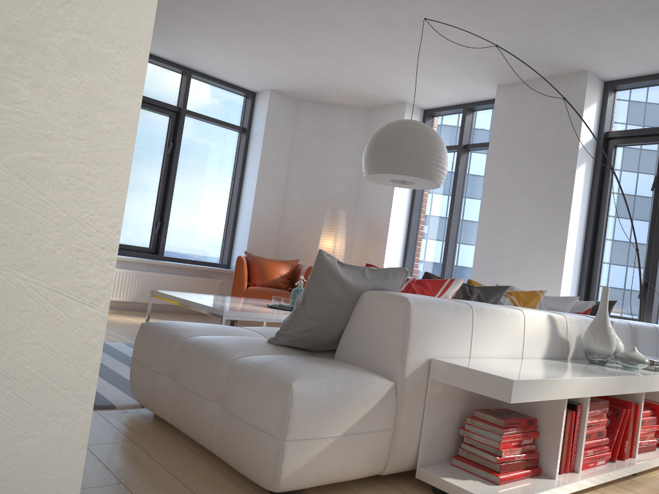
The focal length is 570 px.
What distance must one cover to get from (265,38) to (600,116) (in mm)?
3409

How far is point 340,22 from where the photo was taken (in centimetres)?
513

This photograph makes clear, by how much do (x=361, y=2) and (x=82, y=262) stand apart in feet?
15.9

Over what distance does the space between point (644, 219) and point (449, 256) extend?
2.16m

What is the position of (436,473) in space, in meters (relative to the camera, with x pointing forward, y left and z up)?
(2.14, -0.40, -0.85)

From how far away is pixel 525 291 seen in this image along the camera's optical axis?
3203 mm

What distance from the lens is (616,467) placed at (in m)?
2.58

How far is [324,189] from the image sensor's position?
763 centimetres

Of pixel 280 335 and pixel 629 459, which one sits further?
pixel 629 459

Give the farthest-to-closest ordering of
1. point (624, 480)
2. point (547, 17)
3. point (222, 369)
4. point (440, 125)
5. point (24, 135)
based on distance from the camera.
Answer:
1. point (440, 125)
2. point (547, 17)
3. point (624, 480)
4. point (222, 369)
5. point (24, 135)

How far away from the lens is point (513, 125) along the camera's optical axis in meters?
5.94

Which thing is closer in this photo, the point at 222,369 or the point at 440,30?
the point at 222,369

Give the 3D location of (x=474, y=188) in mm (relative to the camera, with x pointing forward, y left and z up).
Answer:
(6767, -1721, 691)

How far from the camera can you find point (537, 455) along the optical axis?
229 centimetres

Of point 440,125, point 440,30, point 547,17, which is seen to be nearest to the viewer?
point 547,17

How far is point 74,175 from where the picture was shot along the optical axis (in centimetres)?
30

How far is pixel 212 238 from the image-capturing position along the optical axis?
7542mm

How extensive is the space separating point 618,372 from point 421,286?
98 centimetres

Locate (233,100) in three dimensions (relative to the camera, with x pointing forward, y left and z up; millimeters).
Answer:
(7617, 1276, 1963)

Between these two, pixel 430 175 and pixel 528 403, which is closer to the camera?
pixel 528 403

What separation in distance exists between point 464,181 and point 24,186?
6.87m

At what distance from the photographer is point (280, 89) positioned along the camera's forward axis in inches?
291

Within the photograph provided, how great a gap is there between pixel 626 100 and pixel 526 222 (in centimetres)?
151
